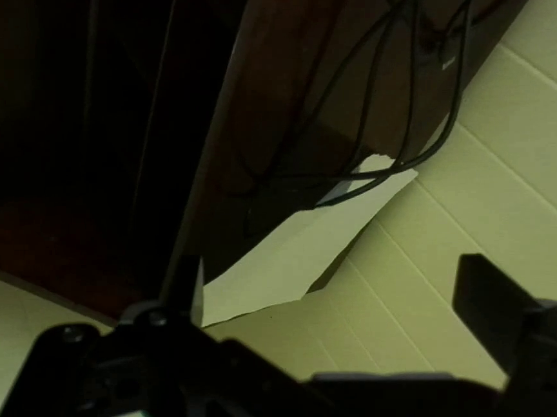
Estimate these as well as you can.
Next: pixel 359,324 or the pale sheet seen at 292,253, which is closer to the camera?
The pale sheet seen at 292,253
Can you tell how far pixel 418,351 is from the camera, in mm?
About 593 mm
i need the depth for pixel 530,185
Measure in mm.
About 447 mm
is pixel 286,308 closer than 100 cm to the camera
Yes
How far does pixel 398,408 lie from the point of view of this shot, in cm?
About 8.9 cm
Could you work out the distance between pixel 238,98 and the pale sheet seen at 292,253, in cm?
About 26.7 cm
